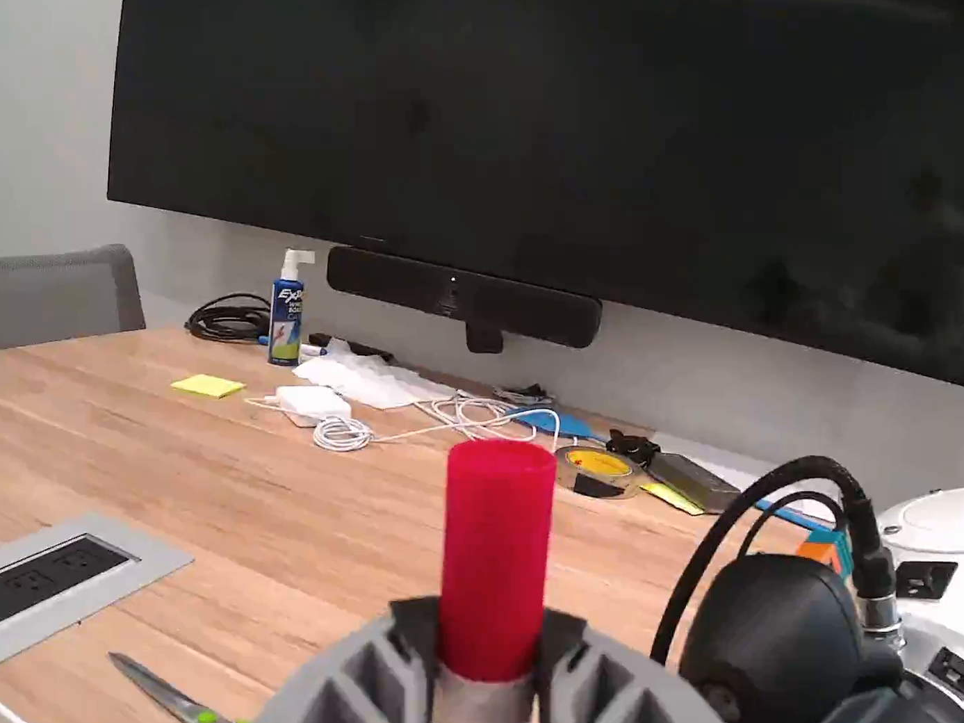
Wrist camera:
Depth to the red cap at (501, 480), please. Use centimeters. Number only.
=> 9.8
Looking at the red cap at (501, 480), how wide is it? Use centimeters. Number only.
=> 1.6
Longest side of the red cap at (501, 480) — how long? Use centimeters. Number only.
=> 3.8
